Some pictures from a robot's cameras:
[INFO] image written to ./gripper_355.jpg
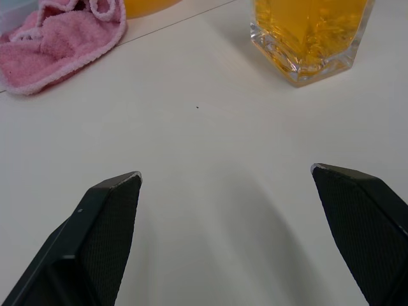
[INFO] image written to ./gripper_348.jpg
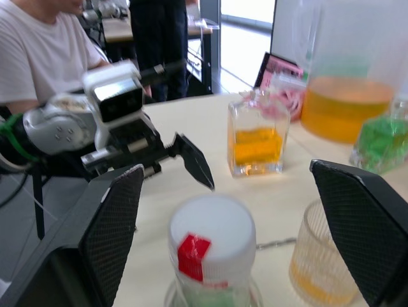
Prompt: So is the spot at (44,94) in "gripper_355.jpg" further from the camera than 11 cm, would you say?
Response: Yes.

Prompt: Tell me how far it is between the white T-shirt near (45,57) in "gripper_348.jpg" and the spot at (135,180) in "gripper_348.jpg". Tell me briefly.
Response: Around 97.8 cm.

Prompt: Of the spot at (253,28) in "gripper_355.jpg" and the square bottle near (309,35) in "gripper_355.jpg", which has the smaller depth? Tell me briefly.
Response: The square bottle near (309,35) in "gripper_355.jpg", it seems.

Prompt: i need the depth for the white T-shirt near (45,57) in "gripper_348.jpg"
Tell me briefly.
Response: Approximately 85.4 cm.

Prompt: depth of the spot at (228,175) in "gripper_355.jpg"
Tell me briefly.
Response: About 16.0 cm.

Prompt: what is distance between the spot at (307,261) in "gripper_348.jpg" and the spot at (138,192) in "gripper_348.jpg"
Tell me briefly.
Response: Straight line: 20.9 cm.

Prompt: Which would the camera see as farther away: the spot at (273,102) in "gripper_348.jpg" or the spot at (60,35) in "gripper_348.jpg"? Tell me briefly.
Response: The spot at (60,35) in "gripper_348.jpg", I'd say.

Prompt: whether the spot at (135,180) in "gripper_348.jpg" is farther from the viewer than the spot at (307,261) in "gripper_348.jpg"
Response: No.

